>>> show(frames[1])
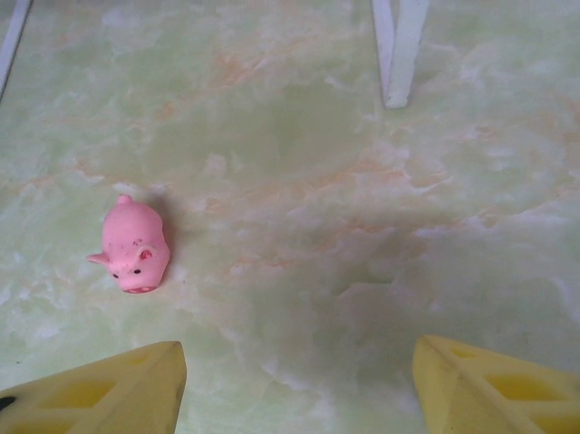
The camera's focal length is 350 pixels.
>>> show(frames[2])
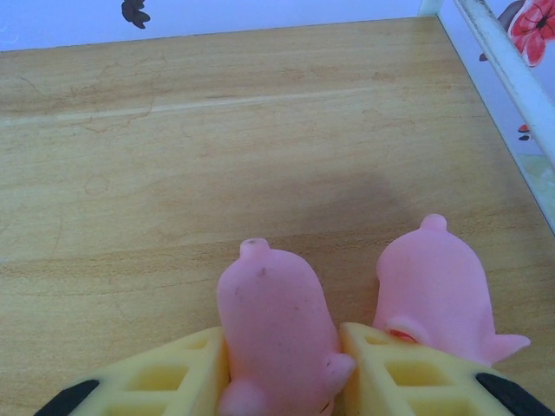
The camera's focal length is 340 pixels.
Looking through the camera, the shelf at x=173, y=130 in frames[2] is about 0.147 meters away.
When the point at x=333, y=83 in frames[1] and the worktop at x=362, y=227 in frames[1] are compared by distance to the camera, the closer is the worktop at x=362, y=227 in frames[1].
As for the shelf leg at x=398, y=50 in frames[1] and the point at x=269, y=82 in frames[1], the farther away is the point at x=269, y=82 in frames[1].
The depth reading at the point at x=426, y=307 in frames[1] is 0.166 meters.
